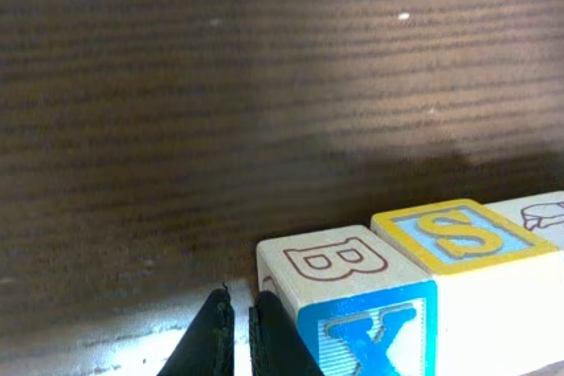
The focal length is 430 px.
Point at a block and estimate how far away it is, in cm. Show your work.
Position in the image: (355, 293)
Endpoints: (288, 313), (435, 310)
Span in the image = √((435 − 288)² + (313 − 310)²) = 147 px
Physical span ≈ 3.0 cm
Depth = focal length × physical span ÷ span in the image = 430 × 3.0 ÷ 147 = 8.8 cm
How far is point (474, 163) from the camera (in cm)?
12.4
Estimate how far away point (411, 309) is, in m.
0.085
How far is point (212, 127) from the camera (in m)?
0.102
